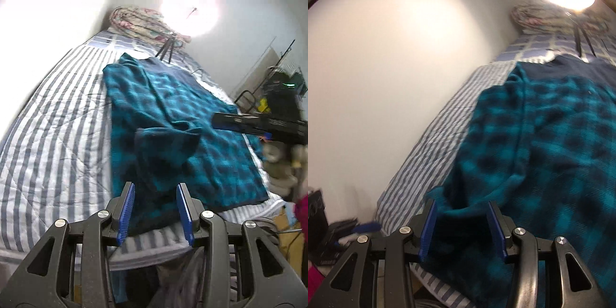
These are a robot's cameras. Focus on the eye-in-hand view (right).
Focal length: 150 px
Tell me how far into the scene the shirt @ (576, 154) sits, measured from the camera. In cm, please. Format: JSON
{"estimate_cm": 14.2}

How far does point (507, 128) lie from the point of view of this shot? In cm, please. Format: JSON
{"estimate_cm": 23.2}

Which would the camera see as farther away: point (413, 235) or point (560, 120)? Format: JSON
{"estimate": "point (560, 120)"}

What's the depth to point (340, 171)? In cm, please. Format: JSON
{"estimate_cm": 29.2}

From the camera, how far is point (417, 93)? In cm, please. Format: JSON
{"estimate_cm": 41.4}

